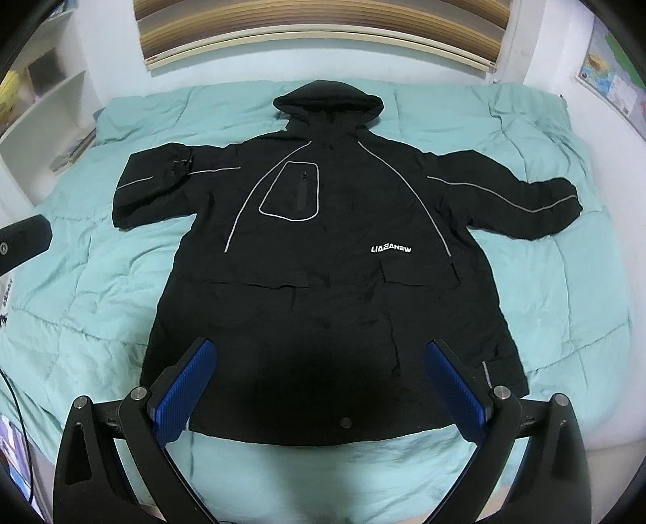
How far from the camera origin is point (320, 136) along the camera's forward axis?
546 mm

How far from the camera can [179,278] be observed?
0.334 m

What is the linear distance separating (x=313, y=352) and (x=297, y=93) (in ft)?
2.171

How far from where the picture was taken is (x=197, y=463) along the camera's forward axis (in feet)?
0.685

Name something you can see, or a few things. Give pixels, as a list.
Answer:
- map (610, 81)

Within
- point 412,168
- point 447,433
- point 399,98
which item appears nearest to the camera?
point 447,433

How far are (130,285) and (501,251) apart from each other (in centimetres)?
70.7

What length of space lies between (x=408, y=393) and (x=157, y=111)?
1.062 metres

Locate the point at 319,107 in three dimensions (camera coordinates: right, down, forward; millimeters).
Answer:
(1, -444, 578)

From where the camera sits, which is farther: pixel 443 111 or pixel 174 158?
pixel 443 111

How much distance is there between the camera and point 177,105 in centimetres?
63.0

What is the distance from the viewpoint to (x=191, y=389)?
7.9cm

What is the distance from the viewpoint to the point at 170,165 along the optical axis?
1.294 ft

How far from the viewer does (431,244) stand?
40.0 cm

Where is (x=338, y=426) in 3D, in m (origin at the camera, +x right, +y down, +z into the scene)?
(0.021, 0.178, 0.238)

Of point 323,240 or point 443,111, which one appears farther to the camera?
point 443,111

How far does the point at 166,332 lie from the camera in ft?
0.928

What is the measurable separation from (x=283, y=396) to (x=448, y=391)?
0.223 meters
